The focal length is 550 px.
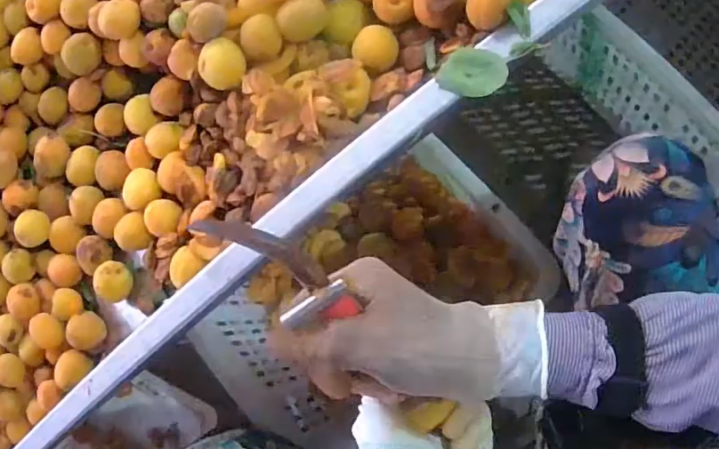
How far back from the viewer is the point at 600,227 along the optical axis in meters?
0.346

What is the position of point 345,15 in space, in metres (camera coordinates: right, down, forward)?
(-0.011, -0.173, 0.429)

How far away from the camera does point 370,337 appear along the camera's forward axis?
0.254 metres

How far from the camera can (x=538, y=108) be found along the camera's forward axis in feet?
2.675

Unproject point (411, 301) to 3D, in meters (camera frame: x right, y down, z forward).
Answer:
(0.027, 0.040, 0.280)

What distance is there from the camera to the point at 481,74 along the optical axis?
14.52 inches

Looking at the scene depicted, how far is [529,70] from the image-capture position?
2.655ft

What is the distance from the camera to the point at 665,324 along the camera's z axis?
0.261 metres

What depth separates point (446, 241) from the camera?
68.0 cm

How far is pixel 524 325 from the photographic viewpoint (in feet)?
0.894

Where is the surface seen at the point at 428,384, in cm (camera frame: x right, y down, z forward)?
(3.4, 7.8, 25.9)

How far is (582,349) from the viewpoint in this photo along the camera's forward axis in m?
0.266
